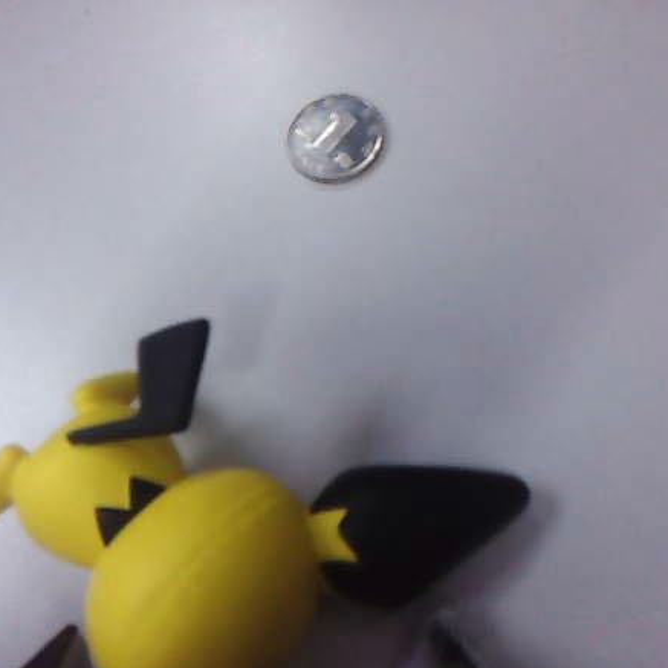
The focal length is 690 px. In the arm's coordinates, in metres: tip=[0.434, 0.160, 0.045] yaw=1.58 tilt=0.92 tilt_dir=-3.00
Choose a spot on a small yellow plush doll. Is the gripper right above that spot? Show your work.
Small yellow plush doll: pixel (191, 573)
Where the gripper would land: (257, 635)
Offset right in the picture: about -0.003 m
Offset up in the picture: about 0.007 m
Picture right, in the arm's axes = (cos(yaw), sin(yaw)) = (cos(1.58), sin(1.58)) = (-0.009, 1.000)
Picture up, in the arm's axes = (-sin(yaw), cos(yaw)) = (-1.000, -0.009)
Move = offset right * picture right + offset up * picture up = -0.003 * (-0.009, 1.000) + 0.007 * (-1.000, -0.009) = (-0.007, -0.003) m
Goal = tip + move = (0.434, 0.160) + (-0.007, -0.003) = (0.427, 0.157) m
Length of the move = sqrt((-0.007)^2 + (-0.003)^2) = 0.008 m
Lined up (within 0.02 m)? 0.008 < 0.02, so yes
